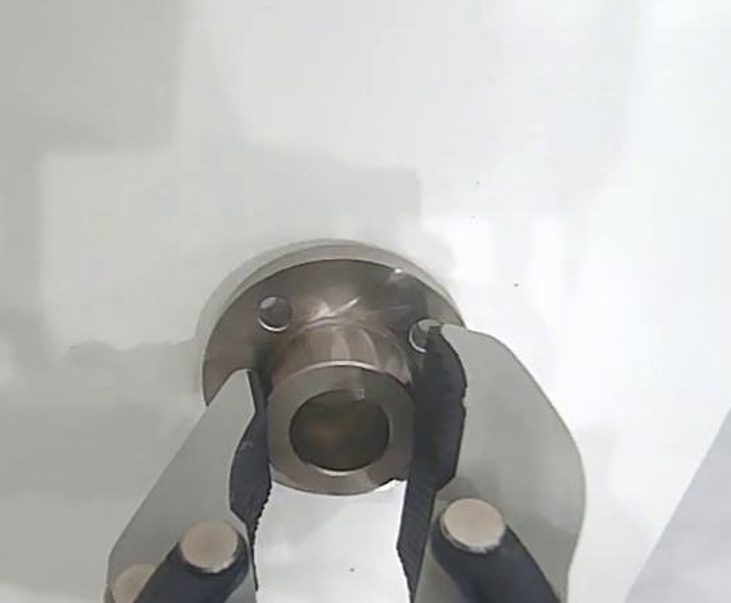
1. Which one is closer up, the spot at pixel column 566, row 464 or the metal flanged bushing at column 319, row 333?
spot at pixel column 566, row 464
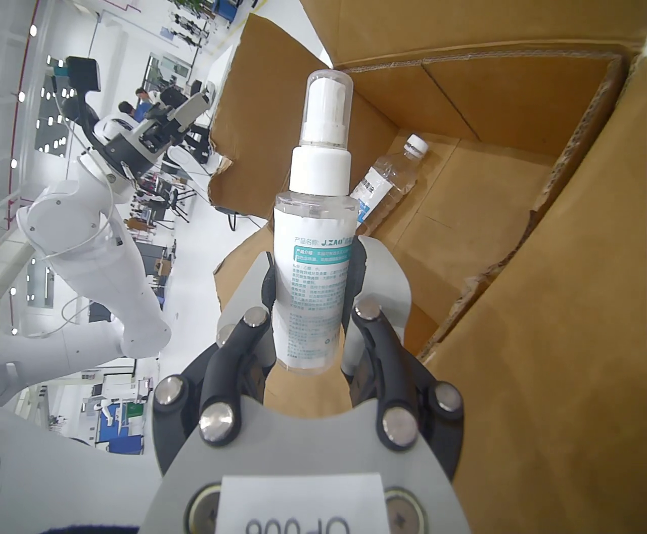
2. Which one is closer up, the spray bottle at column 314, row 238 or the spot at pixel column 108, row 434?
spray bottle at column 314, row 238
